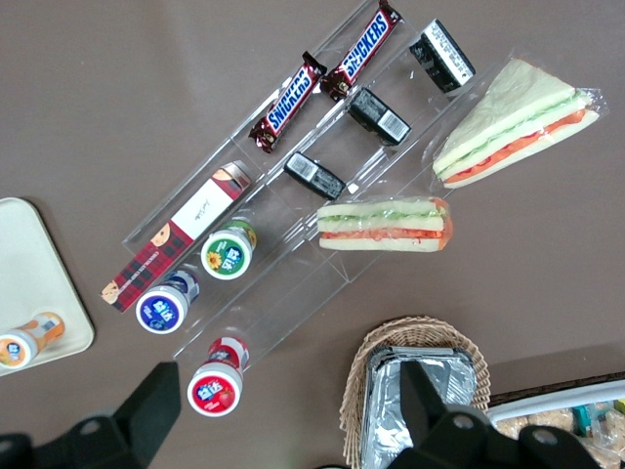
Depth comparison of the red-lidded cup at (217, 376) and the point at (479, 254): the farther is the point at (479, 254).
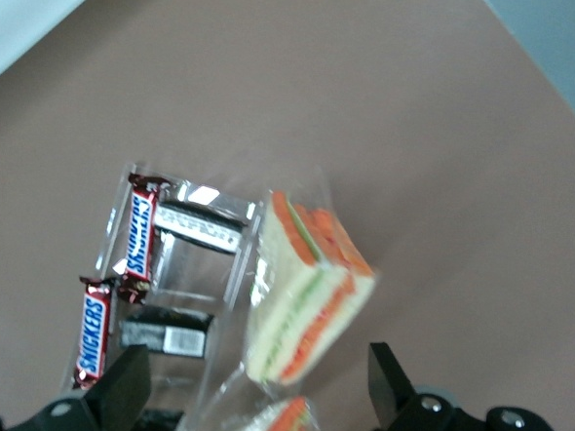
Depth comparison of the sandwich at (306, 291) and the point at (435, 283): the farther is the point at (435, 283).
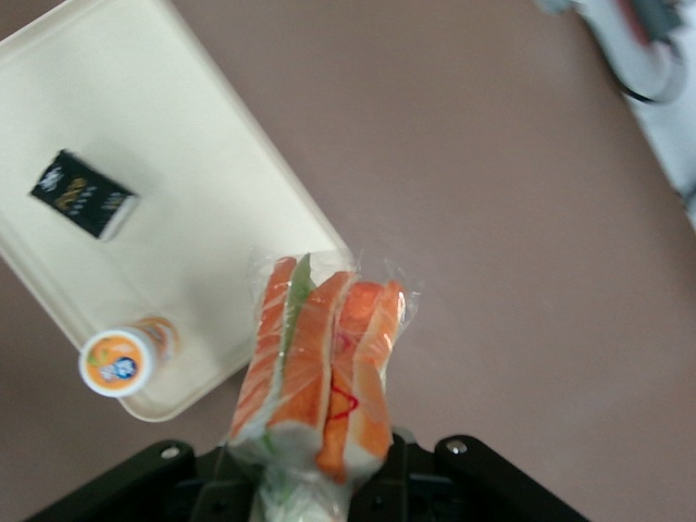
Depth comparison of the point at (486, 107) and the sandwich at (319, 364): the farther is the point at (486, 107).
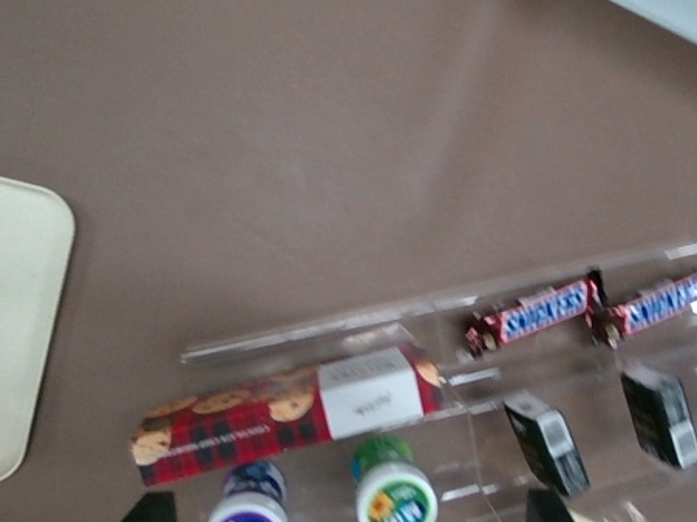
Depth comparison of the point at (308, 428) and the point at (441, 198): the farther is the point at (441, 198).
